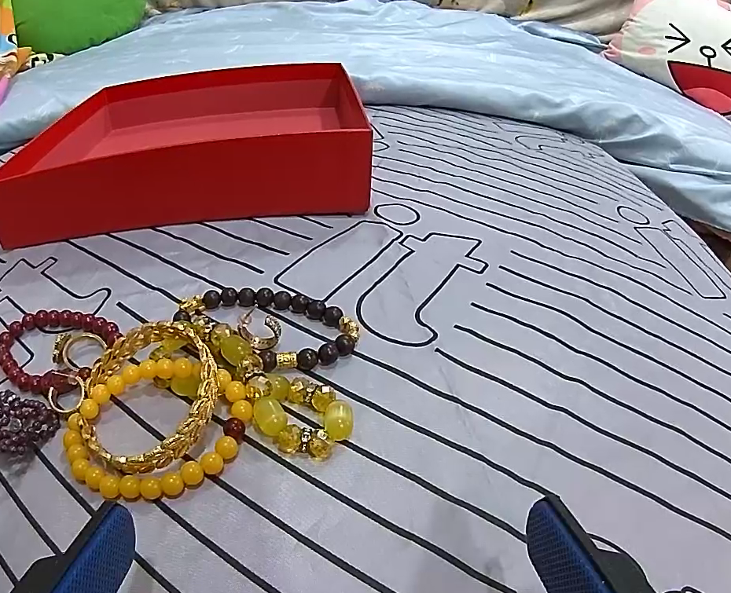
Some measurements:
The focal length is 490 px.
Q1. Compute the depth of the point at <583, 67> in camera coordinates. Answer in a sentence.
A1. The point at <583, 67> lies at roughly 741 millimetres from the camera.

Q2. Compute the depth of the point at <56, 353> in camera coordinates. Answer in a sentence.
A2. The point at <56, 353> lies at roughly 174 millimetres from the camera.

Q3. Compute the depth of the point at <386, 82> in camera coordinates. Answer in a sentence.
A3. The point at <386, 82> lies at roughly 445 millimetres from the camera.

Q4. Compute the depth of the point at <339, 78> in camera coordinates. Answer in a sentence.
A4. The point at <339, 78> lies at roughly 422 millimetres from the camera.

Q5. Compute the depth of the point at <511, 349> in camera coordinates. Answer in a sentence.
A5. The point at <511, 349> lies at roughly 193 millimetres from the camera.

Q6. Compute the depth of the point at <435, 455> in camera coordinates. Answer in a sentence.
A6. The point at <435, 455> lies at roughly 152 millimetres from the camera.

